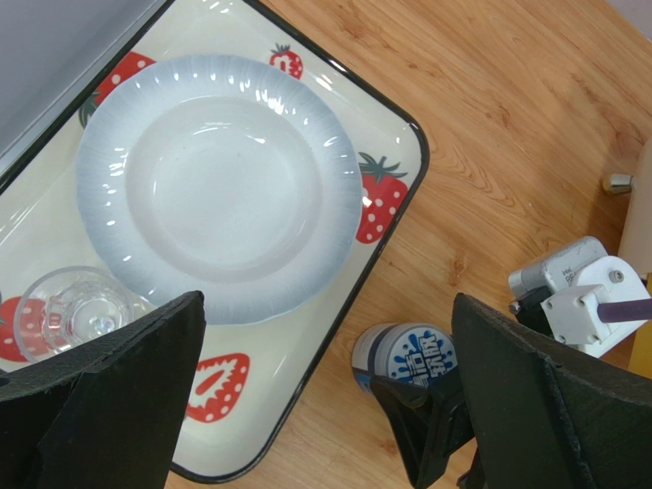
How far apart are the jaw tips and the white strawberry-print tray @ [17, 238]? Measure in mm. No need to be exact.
281
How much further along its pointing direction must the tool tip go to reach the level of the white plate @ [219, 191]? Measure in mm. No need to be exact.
181
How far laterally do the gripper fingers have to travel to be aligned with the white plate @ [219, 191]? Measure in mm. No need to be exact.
90 left
